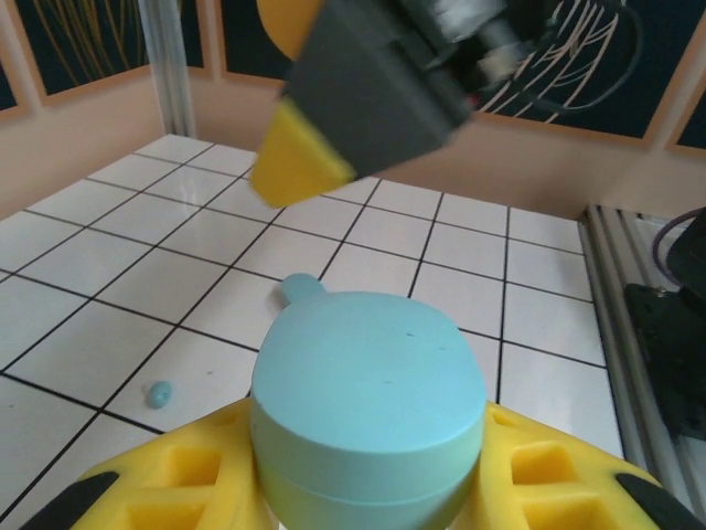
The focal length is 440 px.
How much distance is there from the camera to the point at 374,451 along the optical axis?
0.057 metres

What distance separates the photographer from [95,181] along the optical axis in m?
0.622

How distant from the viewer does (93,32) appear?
61.1 centimetres

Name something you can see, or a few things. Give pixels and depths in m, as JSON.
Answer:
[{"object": "case", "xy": [371, 403], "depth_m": 0.063}, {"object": "metal rail", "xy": [626, 345], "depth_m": 0.438}]

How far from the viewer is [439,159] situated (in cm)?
71.8

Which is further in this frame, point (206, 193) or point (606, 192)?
point (606, 192)

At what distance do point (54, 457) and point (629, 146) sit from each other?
758 mm

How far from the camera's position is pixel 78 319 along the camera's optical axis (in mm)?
411

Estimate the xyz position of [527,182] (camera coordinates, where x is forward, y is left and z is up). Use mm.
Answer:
(697, -284, 136)

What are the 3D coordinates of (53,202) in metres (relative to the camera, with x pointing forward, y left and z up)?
(0.571, 0.393, 0.086)

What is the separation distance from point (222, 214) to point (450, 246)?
0.302 m

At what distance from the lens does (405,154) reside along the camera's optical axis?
138 millimetres

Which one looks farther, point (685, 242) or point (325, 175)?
point (685, 242)

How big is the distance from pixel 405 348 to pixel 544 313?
44.5cm

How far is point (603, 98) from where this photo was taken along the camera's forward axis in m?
0.595

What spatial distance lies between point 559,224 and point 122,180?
2.087ft

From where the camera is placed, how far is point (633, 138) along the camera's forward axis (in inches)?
24.33

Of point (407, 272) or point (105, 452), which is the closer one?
point (105, 452)
